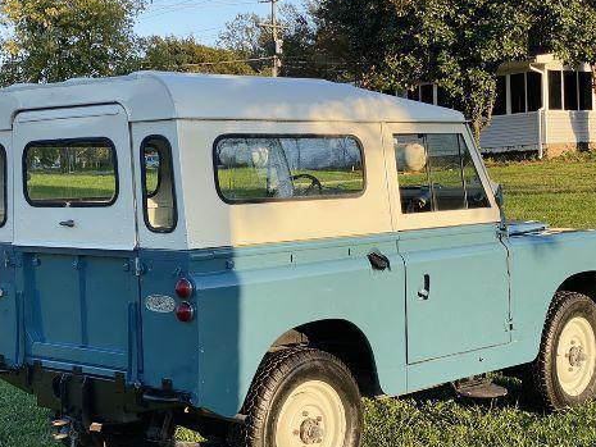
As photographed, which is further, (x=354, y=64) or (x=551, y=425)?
(x=354, y=64)

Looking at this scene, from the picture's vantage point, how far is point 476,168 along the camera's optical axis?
20.1ft

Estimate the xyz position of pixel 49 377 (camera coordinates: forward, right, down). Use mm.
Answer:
(5197, -1339, 828)

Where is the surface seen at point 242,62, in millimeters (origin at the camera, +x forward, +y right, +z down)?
(71722, -4061, -11891)

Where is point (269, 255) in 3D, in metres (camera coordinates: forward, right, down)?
(4.88, -0.14, 0.16)

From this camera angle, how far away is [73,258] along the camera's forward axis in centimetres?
511

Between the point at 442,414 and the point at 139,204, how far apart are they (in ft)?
8.87

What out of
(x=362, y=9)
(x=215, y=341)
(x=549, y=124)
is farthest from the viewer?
(x=549, y=124)

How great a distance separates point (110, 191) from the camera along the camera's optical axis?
16.3 feet

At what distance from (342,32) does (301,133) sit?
78.8ft

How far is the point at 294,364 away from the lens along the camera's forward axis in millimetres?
4846

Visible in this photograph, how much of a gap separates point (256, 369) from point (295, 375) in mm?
232

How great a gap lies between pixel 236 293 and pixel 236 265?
22 cm

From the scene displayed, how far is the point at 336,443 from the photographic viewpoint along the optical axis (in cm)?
512

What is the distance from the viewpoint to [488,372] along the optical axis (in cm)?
594

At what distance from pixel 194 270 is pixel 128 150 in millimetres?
727

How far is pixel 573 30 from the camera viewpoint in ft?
81.8

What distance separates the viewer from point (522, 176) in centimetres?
2536

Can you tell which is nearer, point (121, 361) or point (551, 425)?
point (121, 361)

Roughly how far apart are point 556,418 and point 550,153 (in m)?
26.8

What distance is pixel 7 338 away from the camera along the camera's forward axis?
17.6 ft

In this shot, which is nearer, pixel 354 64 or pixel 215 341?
pixel 215 341

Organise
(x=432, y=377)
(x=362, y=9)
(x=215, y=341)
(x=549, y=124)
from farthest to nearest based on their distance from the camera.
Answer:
(x=549, y=124) → (x=362, y=9) → (x=432, y=377) → (x=215, y=341)
